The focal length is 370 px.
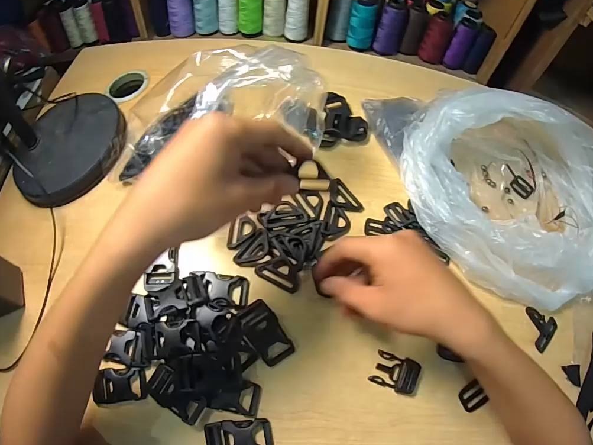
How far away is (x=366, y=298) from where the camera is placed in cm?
26.0

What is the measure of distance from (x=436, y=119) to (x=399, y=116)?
89mm

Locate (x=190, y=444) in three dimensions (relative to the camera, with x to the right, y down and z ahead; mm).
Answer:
(-102, 200, 282)

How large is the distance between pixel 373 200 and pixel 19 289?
420mm

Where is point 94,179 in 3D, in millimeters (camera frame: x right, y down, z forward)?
(-238, -60, 384)

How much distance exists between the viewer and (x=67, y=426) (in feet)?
0.659

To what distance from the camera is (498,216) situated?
40.8 centimetres

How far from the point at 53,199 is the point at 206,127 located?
28.5 cm

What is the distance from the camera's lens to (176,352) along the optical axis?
0.991 feet

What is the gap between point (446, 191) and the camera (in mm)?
370

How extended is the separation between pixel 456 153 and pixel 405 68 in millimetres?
164

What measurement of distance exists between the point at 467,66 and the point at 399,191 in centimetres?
45.2

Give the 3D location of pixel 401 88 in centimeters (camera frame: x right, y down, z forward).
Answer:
(14.9, -20.2, 49.9)

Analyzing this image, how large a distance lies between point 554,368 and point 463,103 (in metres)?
0.330

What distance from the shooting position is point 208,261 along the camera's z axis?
0.361m

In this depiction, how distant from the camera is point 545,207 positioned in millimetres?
416

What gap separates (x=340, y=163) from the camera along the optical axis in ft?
1.407

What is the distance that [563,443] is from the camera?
7.98 inches
